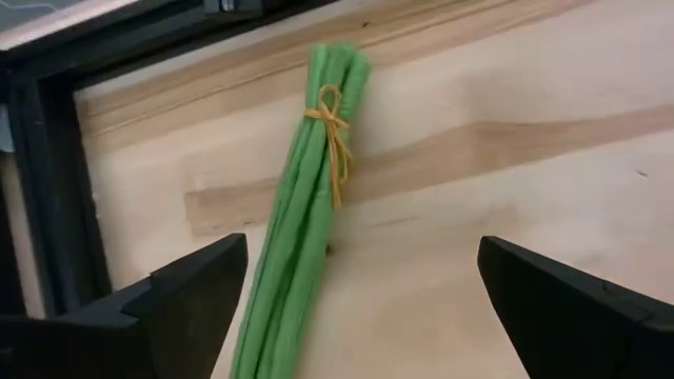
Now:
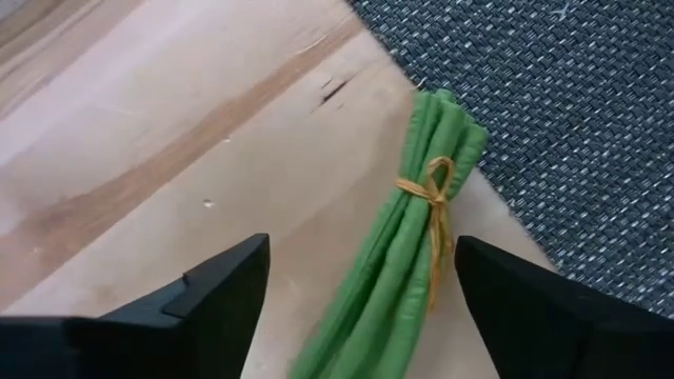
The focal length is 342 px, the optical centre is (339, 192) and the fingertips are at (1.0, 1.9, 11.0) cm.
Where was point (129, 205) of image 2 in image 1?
[569, 148]
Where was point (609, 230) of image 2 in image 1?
out of view
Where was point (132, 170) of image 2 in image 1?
[586, 119]
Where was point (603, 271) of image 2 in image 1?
out of view
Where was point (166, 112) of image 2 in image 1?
[645, 81]
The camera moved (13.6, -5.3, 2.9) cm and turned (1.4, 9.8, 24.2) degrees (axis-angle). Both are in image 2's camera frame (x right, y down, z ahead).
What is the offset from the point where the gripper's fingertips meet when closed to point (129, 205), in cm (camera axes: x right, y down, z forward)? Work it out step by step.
Same point in image 1: (569, 148)
Lens distortion: small
With the camera's turn undone = (569, 148) rotated by (-1.4, -9.8, -24.2) degrees = (461, 89)
Parallax in x = 461 - 129 = 332 px
Pixels from centre = 461 - 339 = 122 px
Depth = (focal length * move right - pixels from centre * move ahead) / parallax = (342 * 13.6 - 122 * 2.9) / 332 = (4651.2 - 353.8) / 332 = 4297.4 / 332 = 12.9 cm
Right of the camera = (x - centre x) * depth / focal length = (129 - 339) * 12.9 / 342 = -7.9 cm
Down from the camera = (y - centre y) * depth / focal length = (205 - 192) * 12.9 / 342 = 0.5 cm
From the fingertips = (right, down, depth) - fingertips = (-7.9, 0.5, 12.9) - (1.0, 1.9, 11.0) = (-8.9, -1.4, 1.9) cm
Would closing now pinch that exact spot? no
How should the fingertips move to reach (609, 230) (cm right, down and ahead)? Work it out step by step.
Same point in image 1: out of view, so can't triangulate
Depth ~ 12.7 cm
Right of the camera ~ 10.2 cm
Down from the camera ~ 1.4 cm
From the fingertips = (right, down, depth) - fingertips = (10.2, 1.4, 12.7) - (1.0, 1.9, 11.0) = (9.2, -0.5, 1.7) cm
Would closing now pinch that exact spot? no
